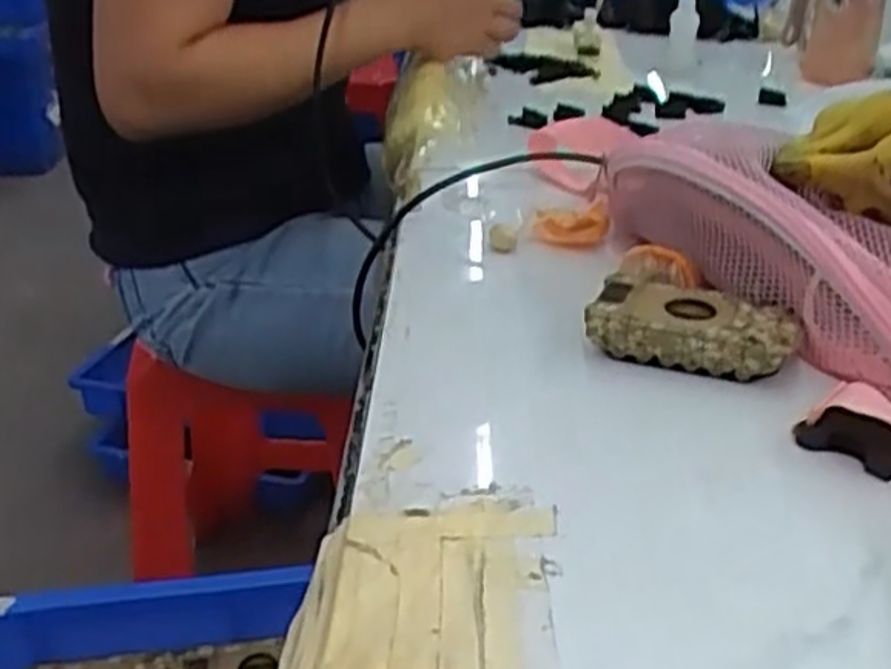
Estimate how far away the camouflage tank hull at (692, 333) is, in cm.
47.3
